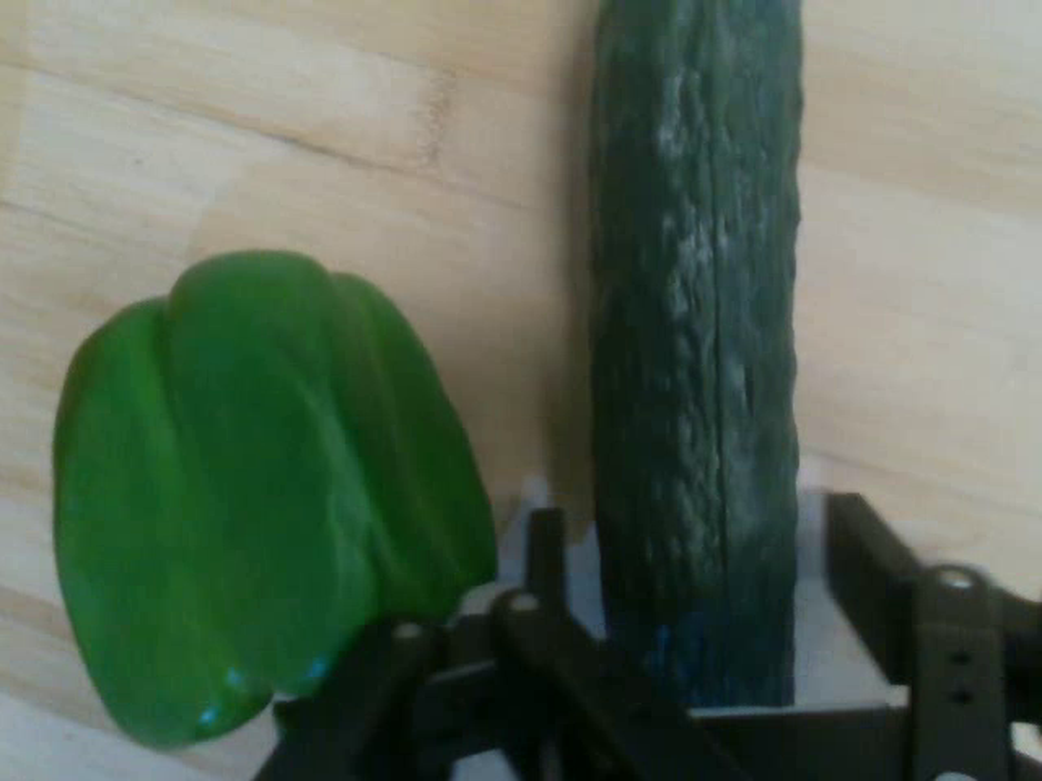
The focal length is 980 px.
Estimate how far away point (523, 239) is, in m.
0.209
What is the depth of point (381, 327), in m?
0.182
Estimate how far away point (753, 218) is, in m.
0.162
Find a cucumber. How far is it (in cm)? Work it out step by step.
Pixel: (696, 82)
Edge pixels: (592, 351), (793, 353)
Span in pixels = sqrt((793 - 592)**2 + (353 - 351)**2) = 201 px
Actual span ~ 3.4 cm
Depth = focal length * actual span / span in pixels = 980 * 3.4 / 201 = 16.6 cm
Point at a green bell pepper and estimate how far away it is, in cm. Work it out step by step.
Pixel: (269, 492)
Edge pixels: (58, 569), (443, 391)
Span in pixels = sqrt((443 - 58)**2 + (569 - 391)**2) = 424 px
Actual span ~ 7.2 cm
Depth = focal length * actual span / span in pixels = 980 * 7.2 / 424 = 16.6 cm
